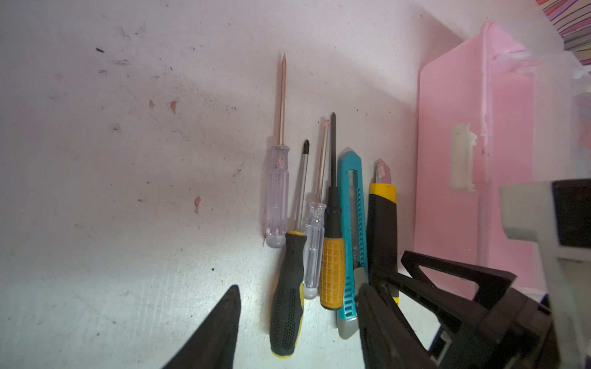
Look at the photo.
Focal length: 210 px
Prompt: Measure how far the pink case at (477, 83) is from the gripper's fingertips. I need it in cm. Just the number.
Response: 24.3

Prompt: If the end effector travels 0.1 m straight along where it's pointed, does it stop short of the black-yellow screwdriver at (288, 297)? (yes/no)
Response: no

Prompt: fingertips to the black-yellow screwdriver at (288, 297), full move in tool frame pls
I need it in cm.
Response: 0.5 left, then 5.3 down, then 3.9 forward

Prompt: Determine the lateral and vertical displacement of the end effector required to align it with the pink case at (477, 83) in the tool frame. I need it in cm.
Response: 17.5 right, then 7.7 up

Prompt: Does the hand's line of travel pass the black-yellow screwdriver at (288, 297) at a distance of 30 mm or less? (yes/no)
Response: no

